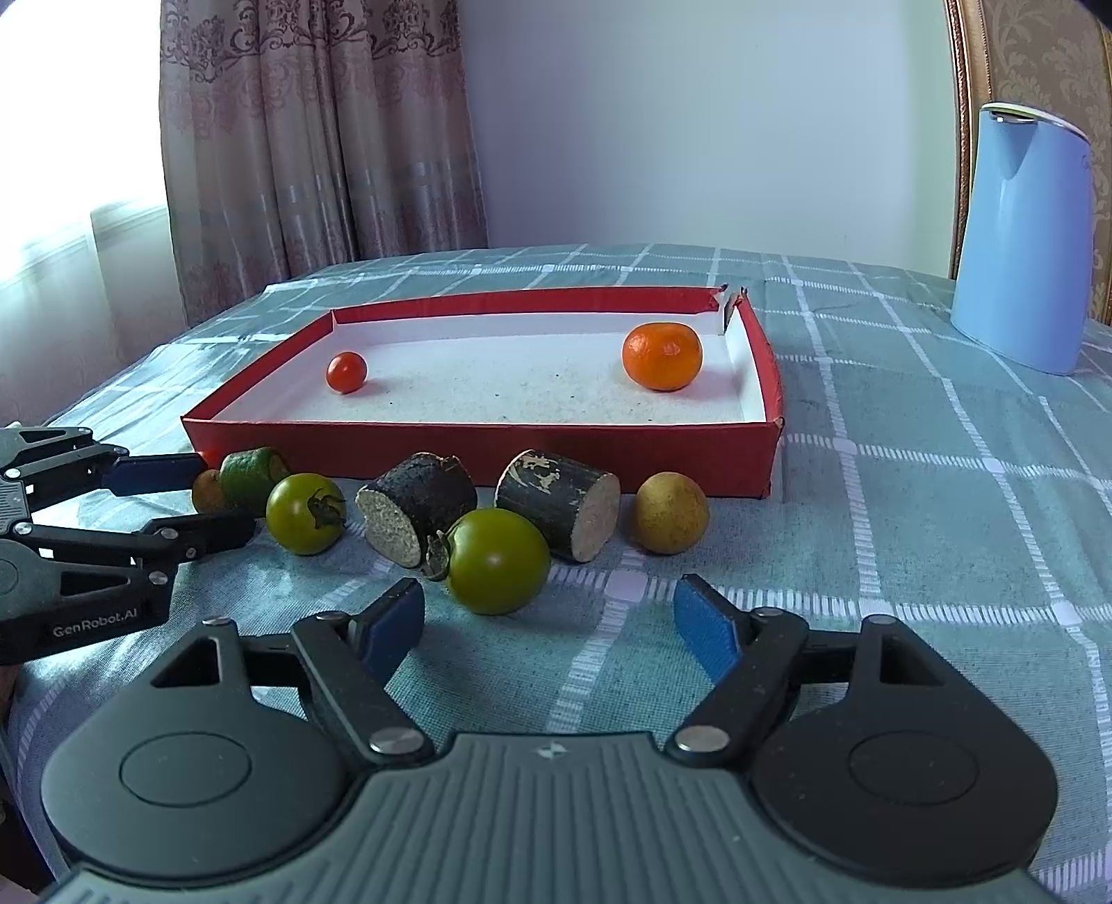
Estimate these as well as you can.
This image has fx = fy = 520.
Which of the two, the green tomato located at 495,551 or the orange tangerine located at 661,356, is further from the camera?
The orange tangerine.
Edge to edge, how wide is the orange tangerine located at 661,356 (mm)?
45 mm.
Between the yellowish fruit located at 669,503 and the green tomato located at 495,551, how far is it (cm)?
6.0 cm.
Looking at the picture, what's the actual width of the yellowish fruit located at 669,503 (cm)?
2.7 cm.
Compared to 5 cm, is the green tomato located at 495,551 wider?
Nope.
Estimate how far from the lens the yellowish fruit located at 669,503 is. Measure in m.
0.171 m.
